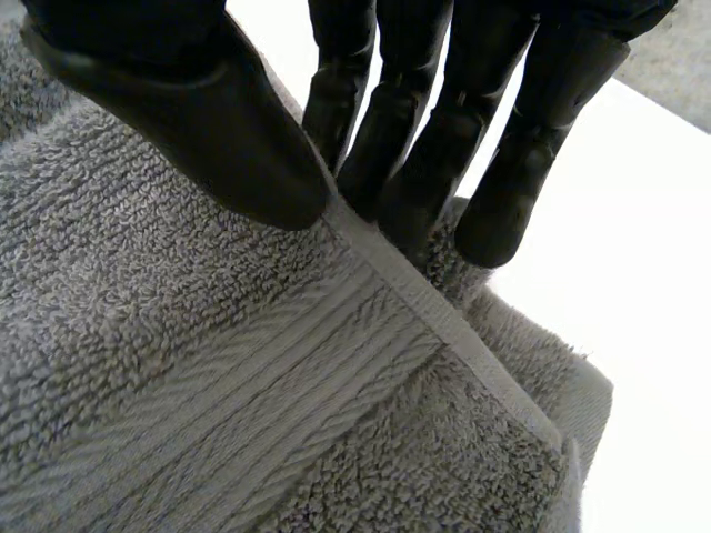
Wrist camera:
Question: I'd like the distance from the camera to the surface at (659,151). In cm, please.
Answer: Approximately 41.2 cm.

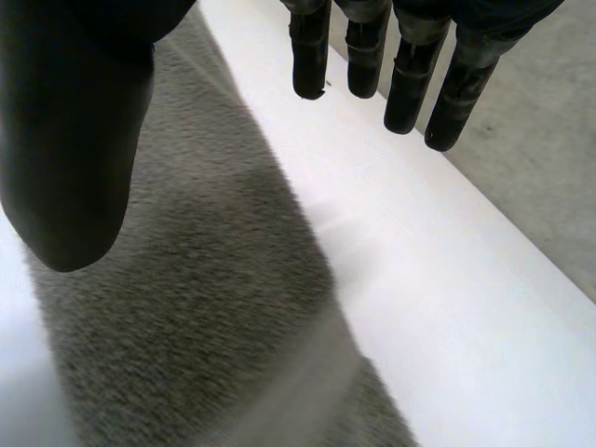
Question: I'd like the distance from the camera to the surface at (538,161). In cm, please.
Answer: Approximately 54.9 cm.

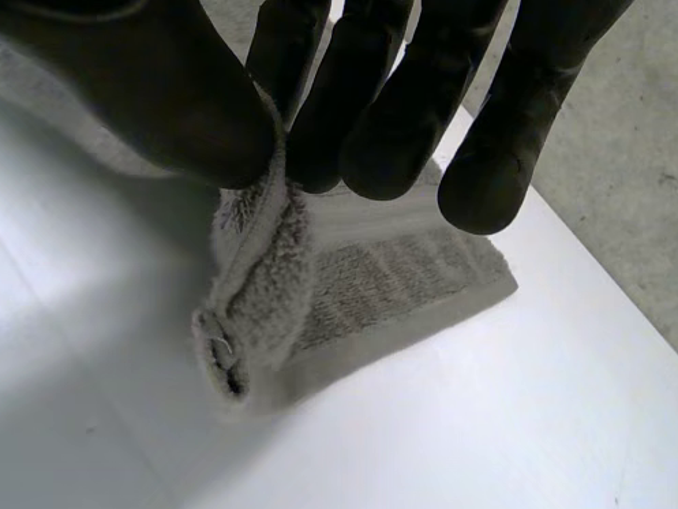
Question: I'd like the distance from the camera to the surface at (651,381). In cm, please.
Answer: Approximately 50.8 cm.

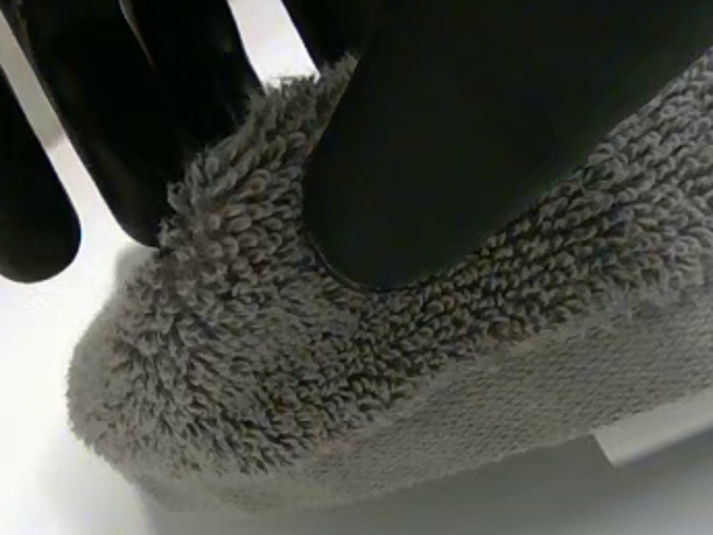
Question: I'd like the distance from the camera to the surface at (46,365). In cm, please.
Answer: Approximately 40.9 cm.

